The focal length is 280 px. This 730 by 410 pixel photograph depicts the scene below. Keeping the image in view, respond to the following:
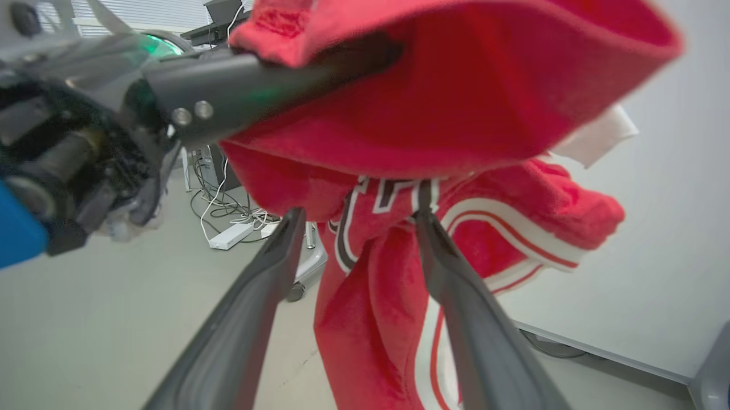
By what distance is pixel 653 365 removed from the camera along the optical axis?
532 millimetres

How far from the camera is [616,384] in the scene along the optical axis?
0.588 metres

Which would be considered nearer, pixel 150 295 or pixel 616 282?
pixel 616 282

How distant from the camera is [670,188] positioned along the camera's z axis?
437mm

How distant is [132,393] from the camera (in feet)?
1.995

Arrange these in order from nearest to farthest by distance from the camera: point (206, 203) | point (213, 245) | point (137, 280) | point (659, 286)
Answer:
point (659, 286) → point (137, 280) → point (213, 245) → point (206, 203)

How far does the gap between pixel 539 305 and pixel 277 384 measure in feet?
2.043

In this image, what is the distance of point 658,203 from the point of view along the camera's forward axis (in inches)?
17.84

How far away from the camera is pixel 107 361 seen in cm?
68.7

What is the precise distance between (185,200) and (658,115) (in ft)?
6.756

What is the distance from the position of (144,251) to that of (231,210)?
44.4 centimetres

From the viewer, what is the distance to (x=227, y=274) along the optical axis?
101.3 cm

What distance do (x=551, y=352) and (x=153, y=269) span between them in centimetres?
133.0

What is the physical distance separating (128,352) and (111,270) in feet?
1.694

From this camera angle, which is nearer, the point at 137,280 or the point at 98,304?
the point at 98,304

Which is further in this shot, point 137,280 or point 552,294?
point 137,280

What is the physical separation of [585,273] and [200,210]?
1.713m

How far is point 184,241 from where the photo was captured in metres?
1.258

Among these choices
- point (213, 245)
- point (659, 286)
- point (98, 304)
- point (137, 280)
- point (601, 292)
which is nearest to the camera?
point (659, 286)

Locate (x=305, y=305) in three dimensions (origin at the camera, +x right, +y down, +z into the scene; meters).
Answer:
(-0.170, 0.310, 0.853)

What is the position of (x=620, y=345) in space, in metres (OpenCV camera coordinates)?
(0.543, 0.298, 0.557)

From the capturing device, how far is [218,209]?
156.2cm

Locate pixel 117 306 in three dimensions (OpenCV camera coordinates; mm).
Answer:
(-792, 333, 880)
